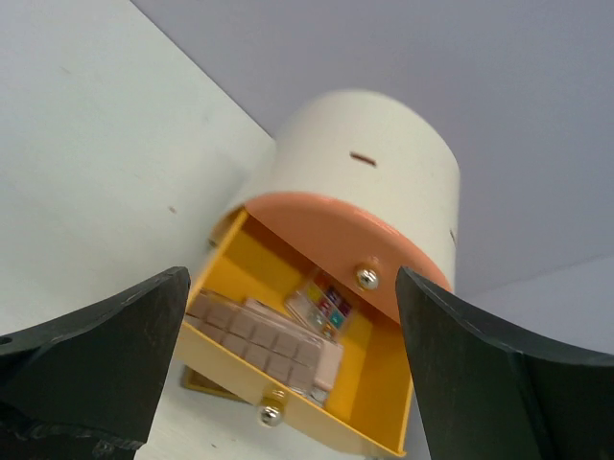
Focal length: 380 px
<question>Can you tell me which is farther away, point x=325, y=434 or the open yellow drawer at x=374, y=383? Reply in plain English.</question>
<answer>The open yellow drawer at x=374, y=383, it's more distant.</answer>
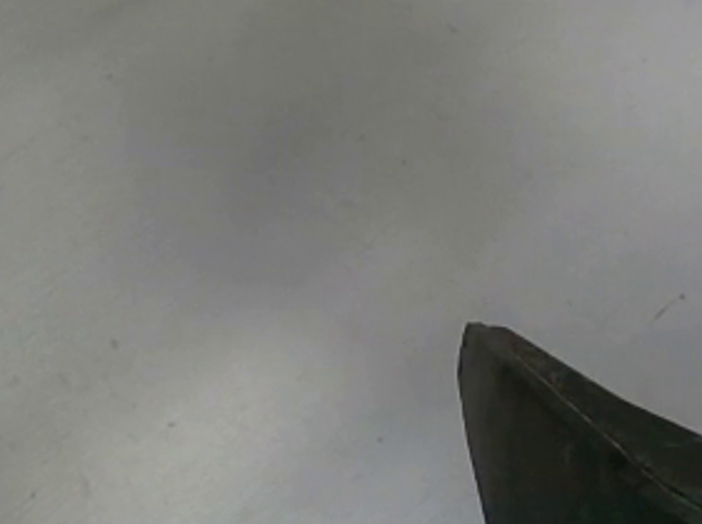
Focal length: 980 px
<question>Can you tell me which is farther away, point x=675, y=18 or point x=86, y=93? Reply in plain English.</question>
<answer>Point x=675, y=18, it's more distant.</answer>
